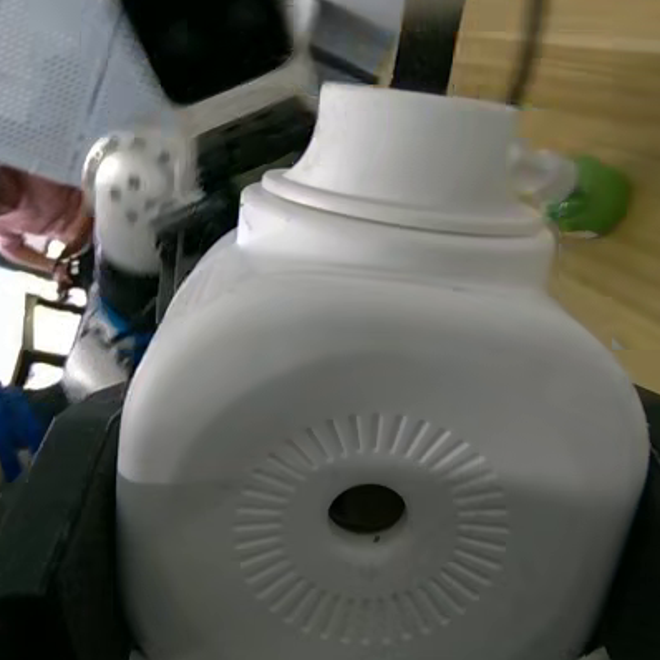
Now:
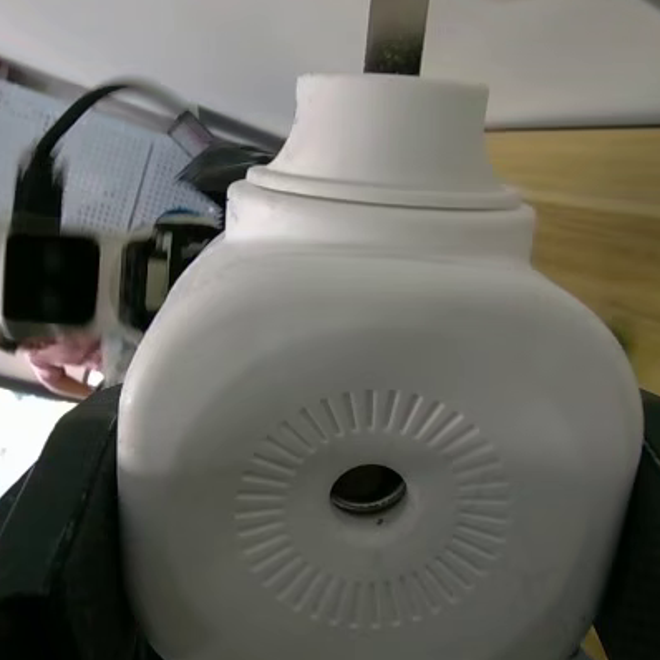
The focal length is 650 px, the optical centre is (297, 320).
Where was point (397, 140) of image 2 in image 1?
moved
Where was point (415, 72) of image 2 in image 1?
on the gripper
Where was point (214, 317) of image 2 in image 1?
moved
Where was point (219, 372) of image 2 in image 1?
moved
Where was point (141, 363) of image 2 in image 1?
on the gripper
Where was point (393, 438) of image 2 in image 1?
moved
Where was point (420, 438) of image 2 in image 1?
moved
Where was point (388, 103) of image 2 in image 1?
moved
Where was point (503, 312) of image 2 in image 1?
moved
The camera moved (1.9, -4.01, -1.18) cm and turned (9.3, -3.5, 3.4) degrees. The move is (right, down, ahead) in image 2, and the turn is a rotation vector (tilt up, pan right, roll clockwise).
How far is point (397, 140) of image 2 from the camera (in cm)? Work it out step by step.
Same point in image 1: it moved, so can't triangulate
Estimated depth ≈ 7.0 cm
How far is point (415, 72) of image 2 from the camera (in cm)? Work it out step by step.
Same point in image 1: it moves with the camera, so can't triangulate
Estimated depth ≈ 8.3 cm
